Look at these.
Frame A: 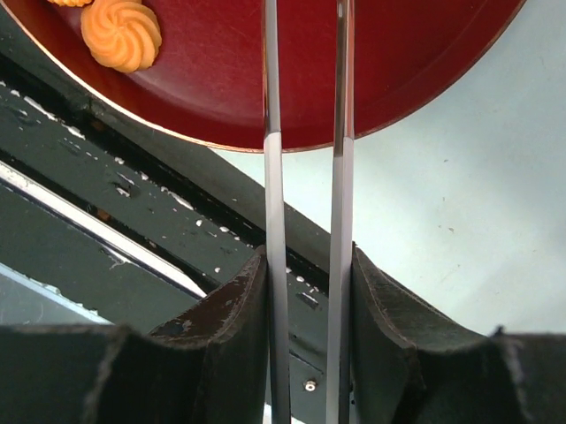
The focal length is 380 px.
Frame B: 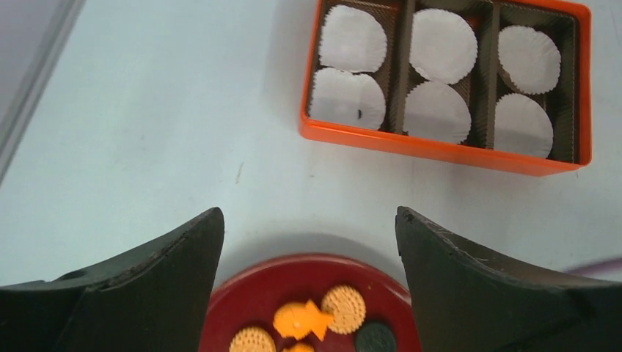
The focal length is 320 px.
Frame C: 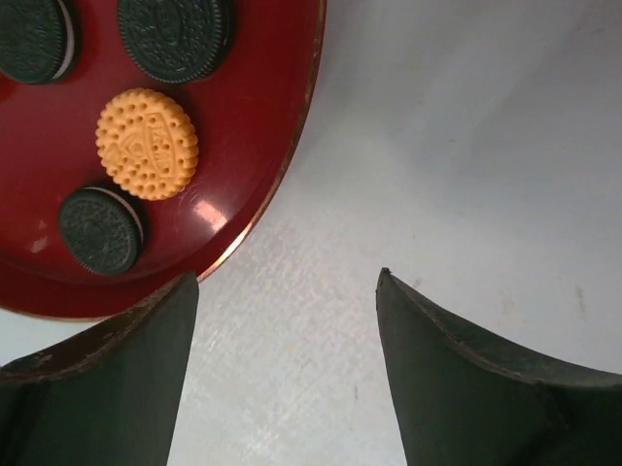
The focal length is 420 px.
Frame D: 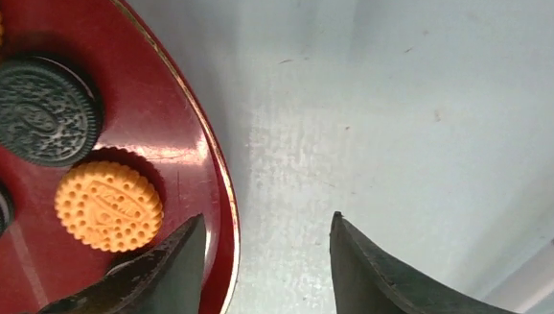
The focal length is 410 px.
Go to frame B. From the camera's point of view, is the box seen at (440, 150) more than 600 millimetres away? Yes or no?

No

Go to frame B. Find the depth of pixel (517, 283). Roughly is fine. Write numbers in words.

Sixty-two millimetres

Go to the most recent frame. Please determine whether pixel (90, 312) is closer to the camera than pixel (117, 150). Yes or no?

Yes

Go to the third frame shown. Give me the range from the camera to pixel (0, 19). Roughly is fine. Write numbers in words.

One hundred sixty-seven millimetres

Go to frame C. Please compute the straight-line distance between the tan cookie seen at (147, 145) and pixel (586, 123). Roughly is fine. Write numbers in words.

One hundred seventy millimetres

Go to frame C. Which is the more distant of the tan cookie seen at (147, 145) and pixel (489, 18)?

The tan cookie seen at (147, 145)

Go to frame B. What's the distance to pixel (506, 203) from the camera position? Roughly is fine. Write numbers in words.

Three hundred seventy-seven millimetres

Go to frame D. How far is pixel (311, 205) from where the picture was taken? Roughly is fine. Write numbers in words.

Two hundred five millimetres

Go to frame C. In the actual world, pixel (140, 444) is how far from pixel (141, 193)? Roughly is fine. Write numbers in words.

One hundred twenty-three millimetres

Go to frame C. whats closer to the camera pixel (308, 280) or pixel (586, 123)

Pixel (586, 123)

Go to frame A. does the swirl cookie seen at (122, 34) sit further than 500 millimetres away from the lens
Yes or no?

No

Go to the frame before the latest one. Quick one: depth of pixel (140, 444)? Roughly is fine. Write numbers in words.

Ninety millimetres

